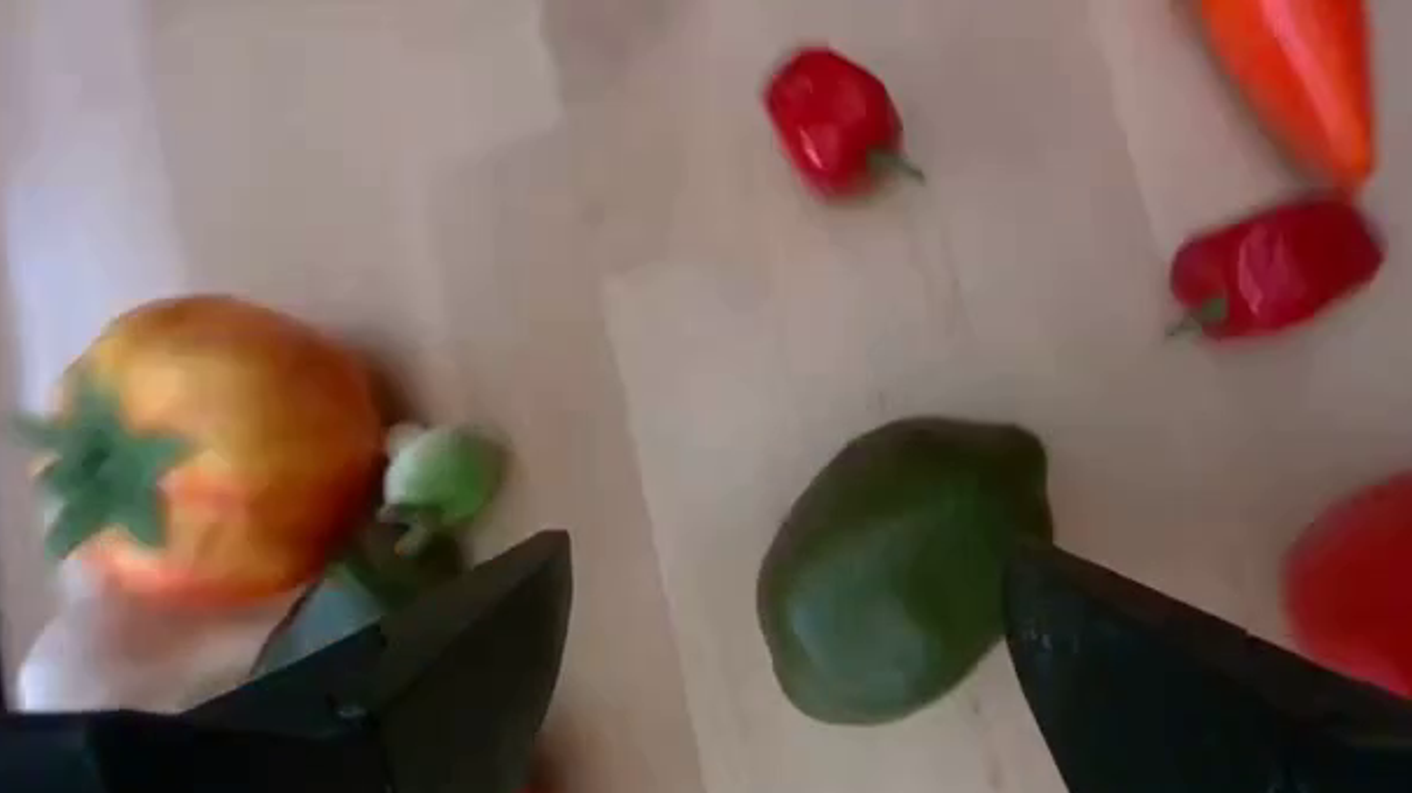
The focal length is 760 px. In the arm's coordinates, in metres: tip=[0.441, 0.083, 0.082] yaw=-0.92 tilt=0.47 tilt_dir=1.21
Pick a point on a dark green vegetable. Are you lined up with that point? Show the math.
Dark green vegetable: pixel (902, 567)
Spot straight below the gripper: (837, 529)
Offset right in the image ≈ 0.014 m
Offset up in the image ≈ -0.007 m
Image right, in the arm's axes = (cos(yaw), sin(yaw)) = (cos(-0.92), sin(-0.92)) = (0.606, -0.796)
Image up, in the arm's axes = (-sin(yaw), cos(yaw)) = (0.796, 0.606)
Move = offset right × image right + offset up × image up = 0.014 × (0.606, -0.796) + (-0.007) × (0.796, 0.606) = (0.003, -0.015) m
Goal = tip + move = (0.441, 0.083) + (0.003, -0.015) = (0.444, 0.068) m
Length of the move = √(0.003² + (-0.015)²) = 0.015 m
Lined up (within 0.02 m)? 0.015 < 0.02, so yes
